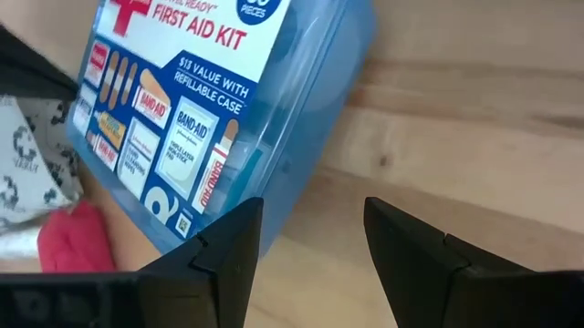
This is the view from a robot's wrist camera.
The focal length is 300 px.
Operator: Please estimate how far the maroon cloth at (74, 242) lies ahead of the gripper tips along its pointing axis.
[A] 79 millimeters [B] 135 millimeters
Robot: [A]
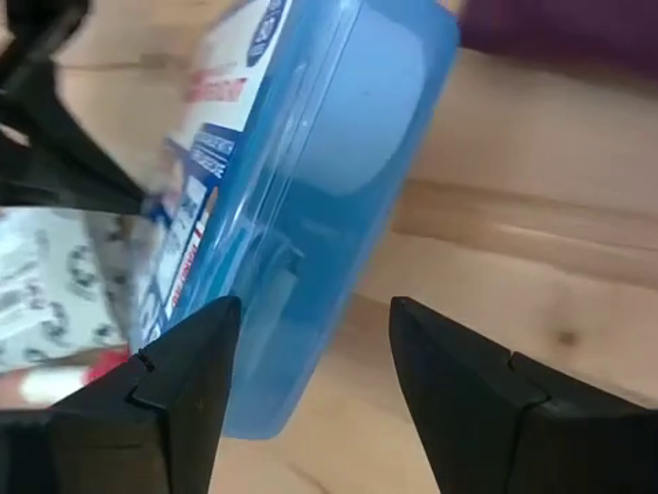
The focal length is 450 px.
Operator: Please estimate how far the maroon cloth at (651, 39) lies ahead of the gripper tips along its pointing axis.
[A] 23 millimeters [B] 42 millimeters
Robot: [B]
